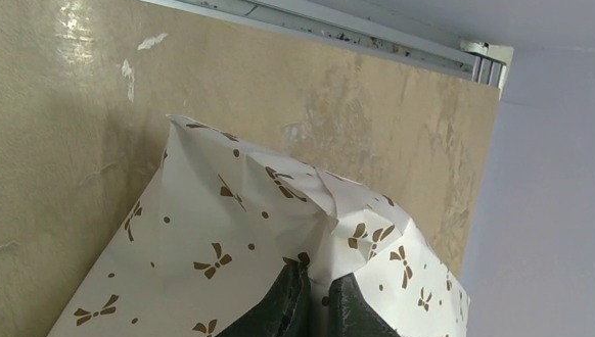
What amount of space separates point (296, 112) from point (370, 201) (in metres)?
0.128

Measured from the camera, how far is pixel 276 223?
0.492 feet

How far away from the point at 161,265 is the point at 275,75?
0.418 ft

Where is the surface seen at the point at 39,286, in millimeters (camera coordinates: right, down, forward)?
(-109, 50, 195)

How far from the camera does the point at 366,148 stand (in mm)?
335

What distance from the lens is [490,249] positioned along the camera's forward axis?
52.6cm

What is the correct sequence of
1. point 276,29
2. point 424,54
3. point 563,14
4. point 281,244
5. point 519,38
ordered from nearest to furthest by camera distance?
1. point 281,244
2. point 276,29
3. point 563,14
4. point 424,54
5. point 519,38

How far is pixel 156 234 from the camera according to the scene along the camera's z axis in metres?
0.186

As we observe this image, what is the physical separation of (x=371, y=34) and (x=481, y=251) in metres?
0.333

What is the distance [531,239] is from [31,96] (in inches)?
19.70

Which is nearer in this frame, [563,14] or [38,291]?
[38,291]

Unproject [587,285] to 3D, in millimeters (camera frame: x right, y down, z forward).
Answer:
(321, 129, 446)

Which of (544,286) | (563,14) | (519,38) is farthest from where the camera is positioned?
(544,286)

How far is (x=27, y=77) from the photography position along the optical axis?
0.582 ft

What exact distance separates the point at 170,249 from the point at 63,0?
10.3 cm

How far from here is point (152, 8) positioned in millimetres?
204

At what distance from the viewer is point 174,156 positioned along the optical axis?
18.1cm

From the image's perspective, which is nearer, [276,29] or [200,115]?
[200,115]

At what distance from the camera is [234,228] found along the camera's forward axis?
0.168 metres

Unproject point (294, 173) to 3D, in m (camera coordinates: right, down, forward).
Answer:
(-0.001, 0.002, 0.157)

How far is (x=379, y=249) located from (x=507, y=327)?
453 mm

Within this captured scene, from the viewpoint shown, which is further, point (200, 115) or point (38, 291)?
point (200, 115)

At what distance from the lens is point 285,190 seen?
14.8cm
